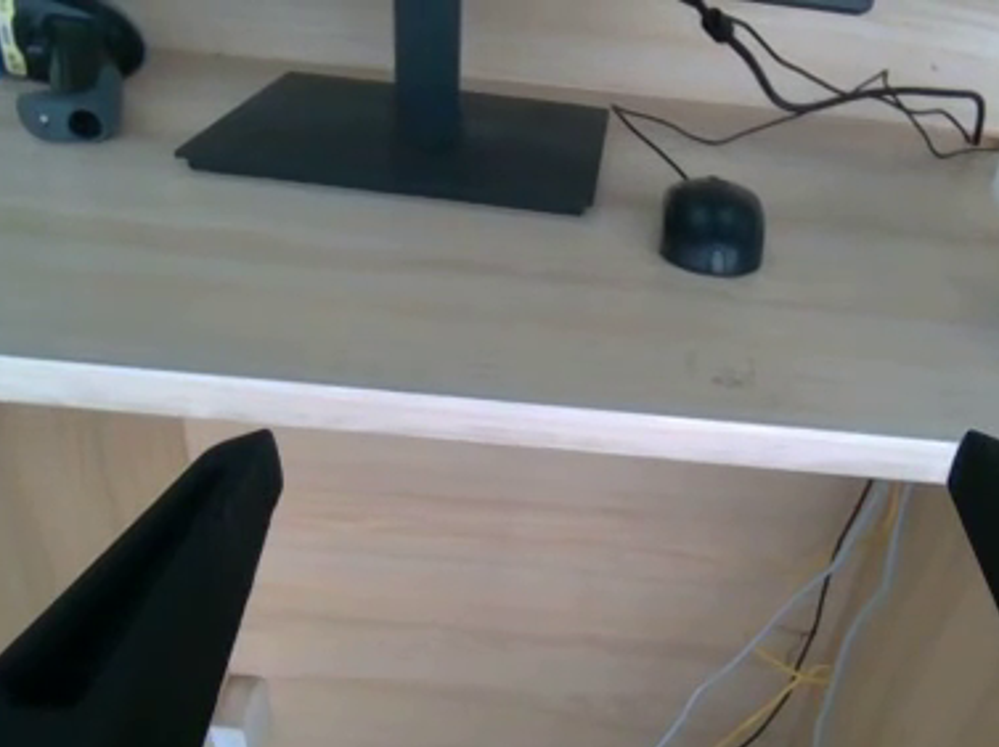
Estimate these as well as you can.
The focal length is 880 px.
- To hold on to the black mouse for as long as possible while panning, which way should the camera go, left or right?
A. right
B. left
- A.
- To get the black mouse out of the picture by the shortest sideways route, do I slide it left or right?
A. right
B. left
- A.
